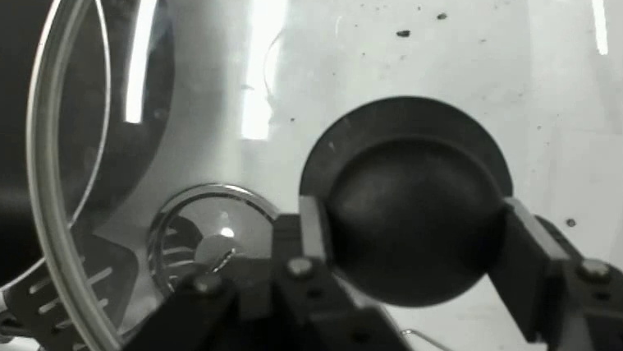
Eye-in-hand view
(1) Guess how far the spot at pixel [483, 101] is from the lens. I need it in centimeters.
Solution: Somewhere near 34 centimeters.
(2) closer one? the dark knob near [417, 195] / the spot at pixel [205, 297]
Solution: The spot at pixel [205, 297] is the nearer one.
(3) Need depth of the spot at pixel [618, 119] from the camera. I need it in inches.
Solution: The spot at pixel [618, 119] sits about 13 inches away.
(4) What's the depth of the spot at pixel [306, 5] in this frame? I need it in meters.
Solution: The camera is 0.35 meters from the spot at pixel [306, 5].
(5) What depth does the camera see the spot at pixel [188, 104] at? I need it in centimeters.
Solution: Close to 36 centimeters.
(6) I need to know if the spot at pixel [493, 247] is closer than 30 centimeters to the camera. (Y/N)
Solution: Y
